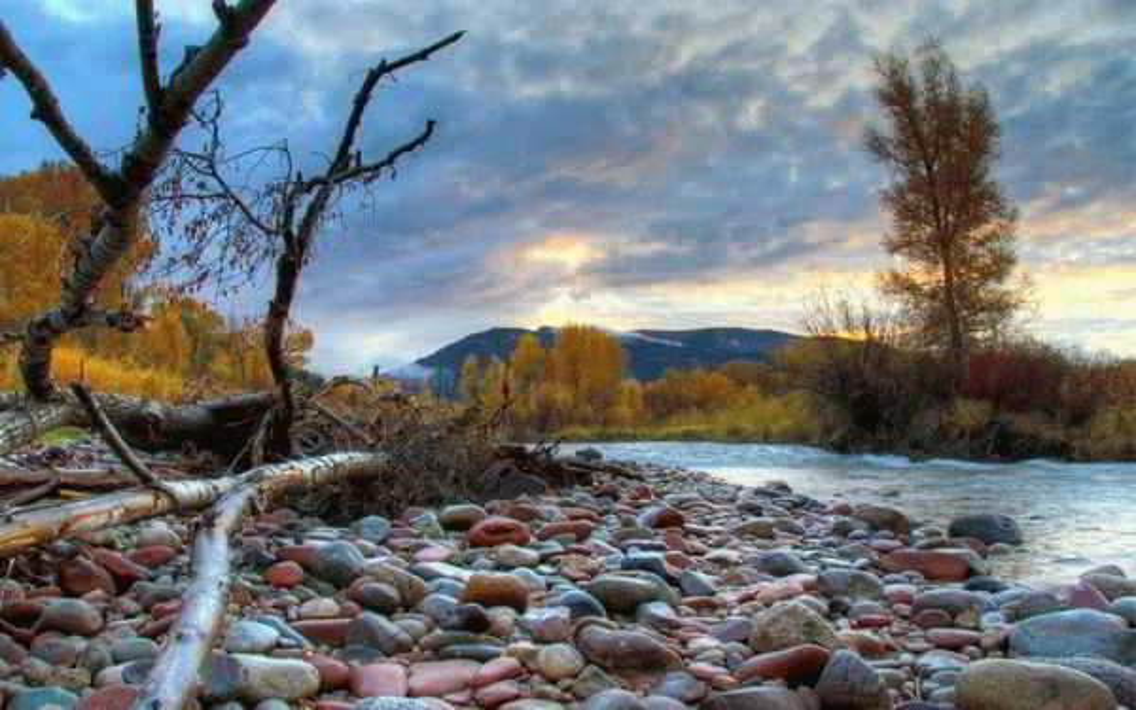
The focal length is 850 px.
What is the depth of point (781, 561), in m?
3.93
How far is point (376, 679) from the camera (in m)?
2.24
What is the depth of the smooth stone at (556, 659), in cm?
238.9
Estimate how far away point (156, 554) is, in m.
3.34
